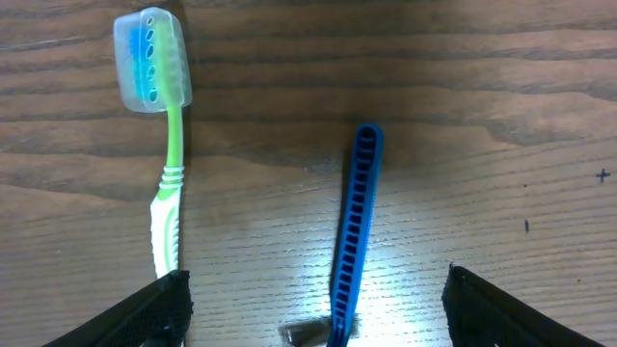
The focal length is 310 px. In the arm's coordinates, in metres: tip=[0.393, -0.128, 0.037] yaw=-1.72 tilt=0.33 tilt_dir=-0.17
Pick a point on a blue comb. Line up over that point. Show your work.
Blue comb: pixel (369, 135)
Where the gripper would land: (307, 237)
Offset right in the picture ≈ 0.025 m
Offset up in the picture ≈ 0.045 m
Picture right, in the arm's axes = (cos(yaw), sin(yaw)) = (cos(-1.72), sin(-1.72)) = (-0.149, -0.989)
Picture up, in the arm's axes = (-sin(yaw), cos(yaw)) = (0.989, -0.149)
Move = offset right · picture right + offset up · picture up = 0.025 · (-0.149, -0.989) + 0.045 · (0.989, -0.149) = (0.041, -0.031) m
Target = tip + move = (0.393, -0.128) + (0.041, -0.031) = (0.434, -0.159) m
Length of the move = √(0.041² + (-0.031)²) = 0.051 m
Lined up before the move (within 0.02 m)? 0.051 ≥ 0.02, so no
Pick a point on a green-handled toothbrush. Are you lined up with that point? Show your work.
Green-handled toothbrush: pixel (148, 41)
Where the gripper would land: (307, 237)
Offset right in the picture ≈ -0.059 m
Offset up in the picture ≈ 0.079 m
Picture right, in the arm's axes = (cos(yaw), sin(yaw)) = (cos(-1.72), sin(-1.72)) = (-0.149, -0.989)
Picture up, in the arm's axes = (-sin(yaw), cos(yaw)) = (0.989, -0.149)
Move = offset right · picture right + offset up · picture up = -0.059 · (-0.149, -0.989) + 0.079 · (0.989, -0.149) = (0.087, 0.047) m
Target = tip + move = (0.393, -0.128) + (0.087, 0.047) = (0.480, -0.081) m
Length of the move = √(0.087² + 0.047²) = 0.099 m
Lined up (within 0.02 m)? 0.099 ≥ 0.02, so no
